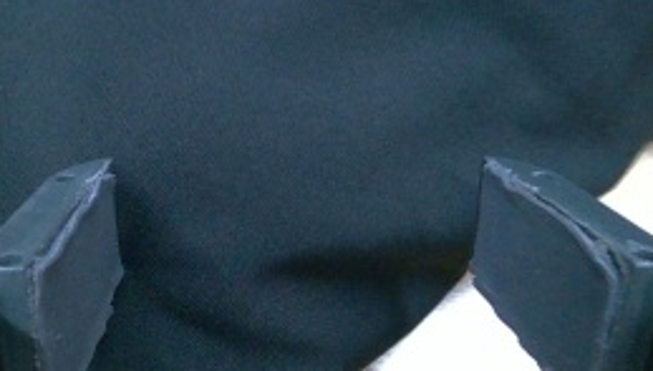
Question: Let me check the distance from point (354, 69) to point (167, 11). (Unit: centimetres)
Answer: 4.1 cm

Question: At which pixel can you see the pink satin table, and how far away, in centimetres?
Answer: I don't see the pink satin table anywhere in the frame.

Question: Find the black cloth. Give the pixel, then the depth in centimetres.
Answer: (321, 41), 11.4 cm

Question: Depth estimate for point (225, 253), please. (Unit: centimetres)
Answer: 10.6 cm

